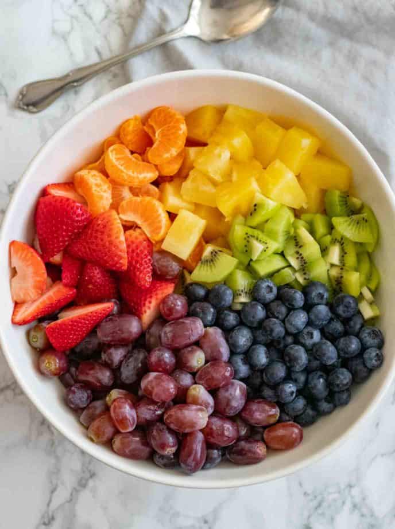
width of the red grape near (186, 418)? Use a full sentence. Edge to edge, the red grape near (186, 418) spans 1.6 cm.
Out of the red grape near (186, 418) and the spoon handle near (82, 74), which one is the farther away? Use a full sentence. Between the red grape near (186, 418) and the spoon handle near (82, 74), the more distant from the lens is the spoon handle.
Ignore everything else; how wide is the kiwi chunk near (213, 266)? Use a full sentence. The real width of the kiwi chunk near (213, 266) is roughly 2.1 cm.
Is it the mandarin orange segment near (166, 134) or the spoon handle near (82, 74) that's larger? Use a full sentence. By real-world size, the winner out of the mandarin orange segment near (166, 134) and the spoon handle near (82, 74) is the spoon handle.
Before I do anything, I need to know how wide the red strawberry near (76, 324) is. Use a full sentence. Side to side, the width of the red strawberry near (76, 324) is about 1.9 cm.
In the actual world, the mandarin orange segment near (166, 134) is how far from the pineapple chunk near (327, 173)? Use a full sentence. The estimated distance from the pineapple chunk near (327, 173) to the mandarin orange segment near (166, 134) is 10.0 cm.
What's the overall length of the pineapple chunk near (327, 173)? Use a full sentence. In real life, the pineapple chunk near (327, 173) is about 3.0 cm long.
